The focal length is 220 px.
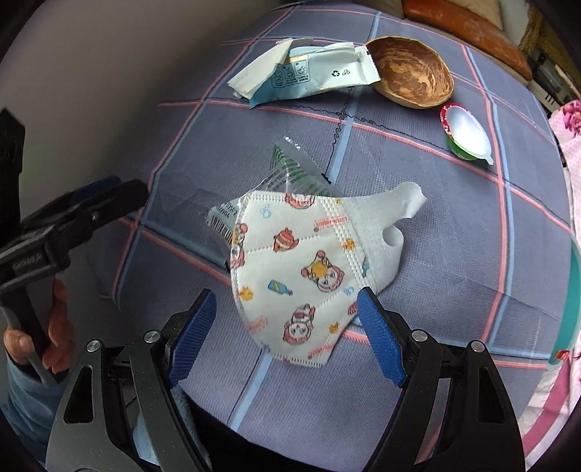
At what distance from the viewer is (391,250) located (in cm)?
12.5

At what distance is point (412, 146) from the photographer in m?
0.161

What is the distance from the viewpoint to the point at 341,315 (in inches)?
5.14

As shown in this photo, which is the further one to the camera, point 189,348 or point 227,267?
point 227,267

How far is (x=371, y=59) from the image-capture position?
0.145 meters

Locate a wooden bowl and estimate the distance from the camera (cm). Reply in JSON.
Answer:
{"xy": [414, 73], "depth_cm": 17.1}

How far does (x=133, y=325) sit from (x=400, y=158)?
0.286 m

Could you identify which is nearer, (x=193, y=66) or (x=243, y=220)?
(x=243, y=220)

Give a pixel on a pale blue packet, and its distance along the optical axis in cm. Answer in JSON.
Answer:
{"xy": [320, 76], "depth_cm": 16.0}

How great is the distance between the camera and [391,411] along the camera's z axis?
0.112 meters

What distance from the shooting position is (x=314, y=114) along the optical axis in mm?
186

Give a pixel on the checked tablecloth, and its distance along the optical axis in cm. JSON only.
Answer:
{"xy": [454, 225], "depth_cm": 13.8}

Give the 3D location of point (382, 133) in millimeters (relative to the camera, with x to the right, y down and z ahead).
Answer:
(84, -88, 169)

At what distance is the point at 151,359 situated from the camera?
5.7cm

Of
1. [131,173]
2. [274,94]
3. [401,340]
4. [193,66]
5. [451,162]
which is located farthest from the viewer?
[193,66]

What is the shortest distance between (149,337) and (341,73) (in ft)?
0.737

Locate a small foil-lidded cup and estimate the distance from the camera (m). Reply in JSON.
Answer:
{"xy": [467, 133], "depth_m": 0.136}

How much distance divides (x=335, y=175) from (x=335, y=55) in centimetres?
11.4

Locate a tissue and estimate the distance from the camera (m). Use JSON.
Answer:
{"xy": [258, 73], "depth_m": 0.167}

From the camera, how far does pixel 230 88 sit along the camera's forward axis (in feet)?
0.713

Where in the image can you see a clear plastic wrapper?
(291, 174)

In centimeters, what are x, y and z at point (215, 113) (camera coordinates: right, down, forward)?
(-7.8, -13.2, 20.9)

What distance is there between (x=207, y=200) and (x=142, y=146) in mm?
148
